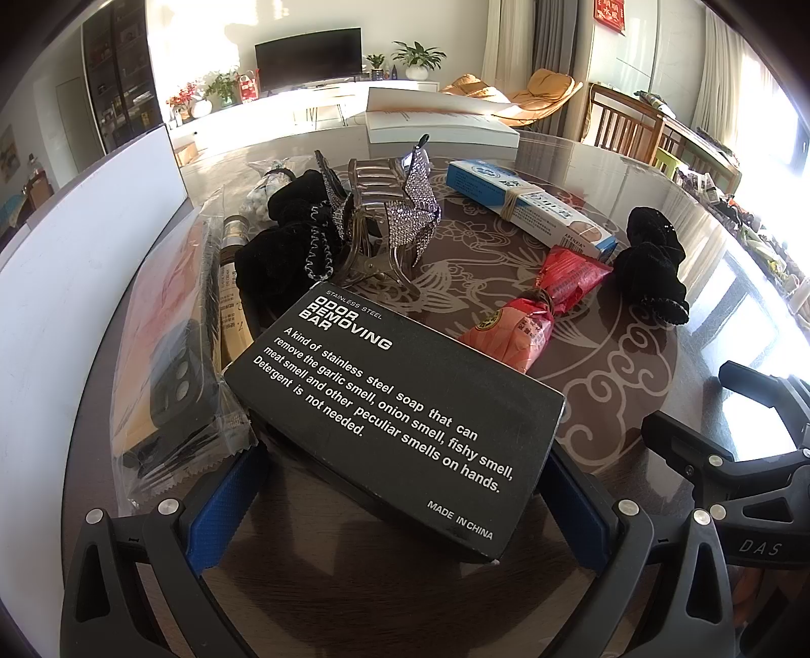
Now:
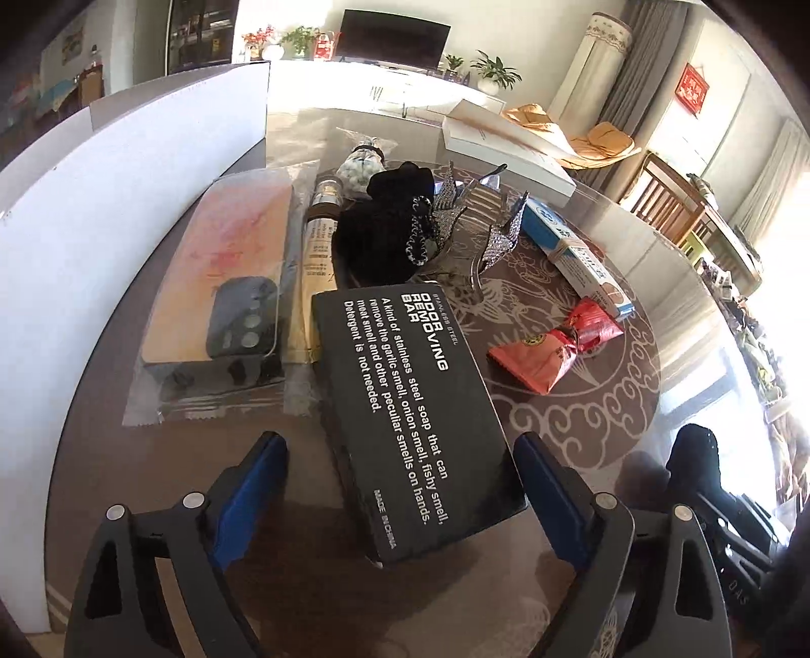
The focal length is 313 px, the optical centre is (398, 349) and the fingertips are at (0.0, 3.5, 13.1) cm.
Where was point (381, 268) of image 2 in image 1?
[288, 293]
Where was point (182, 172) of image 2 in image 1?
[109, 258]
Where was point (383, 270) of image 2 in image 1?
[290, 295]
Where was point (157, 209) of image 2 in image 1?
[92, 303]
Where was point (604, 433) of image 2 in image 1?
[619, 404]
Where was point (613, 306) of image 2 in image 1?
[591, 246]
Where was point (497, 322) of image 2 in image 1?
[451, 311]
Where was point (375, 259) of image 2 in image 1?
[281, 286]
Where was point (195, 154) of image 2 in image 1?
[117, 238]
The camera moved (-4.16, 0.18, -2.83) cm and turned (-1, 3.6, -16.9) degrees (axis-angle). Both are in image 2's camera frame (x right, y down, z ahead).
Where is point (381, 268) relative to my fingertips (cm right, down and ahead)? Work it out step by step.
Same point in image 1: (288, 293)
Lens distortion: small
With the camera's turn undone = (288, 293) rotated by (1, -3.6, 16.9) degrees = (288, 253)
Shift in x = 288 - 381 = -93 px
Pixels from centre = 288 - 398 = -110 px
Depth = (focal length * move right - pixels from centre * move ahead) / shift = (313 * (-4.16) - (-110) * (-2.83)) / (-93) = (-1302.08 - 311.3) / (-93) = -1613.38 / (-93) = 17.3 cm
Right of the camera = (x - centre x) * depth / focal length = (381 - 398) * 17.3 / 313 = -0.9 cm
Down from the camera = (y - centre y) * depth / focal length = (268 - 349) * 17.3 / 313 = -4.5 cm
Offset = (right, down, depth) - fingertips = (-0.9, -4.5, 17.3) - (0.0, 3.5, 13.1) = (-0.9, -8.0, 4.2) cm
Would closing now pinch that exact spot? no
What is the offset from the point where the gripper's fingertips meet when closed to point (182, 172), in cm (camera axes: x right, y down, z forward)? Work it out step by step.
Same point in image 1: (109, 258)
Lens distortion: too large to triangulate
Depth by eye ≈ 16.4 cm
Right of the camera ≈ -16.2 cm
Down from the camera ≈ -13.3 cm
Offset = (right, down, depth) - fingertips = (-16.2, -13.3, 16.4) - (0.0, 3.5, 13.1) = (-16.2, -16.8, 3.3) cm
Would closing now pinch that exact spot? no
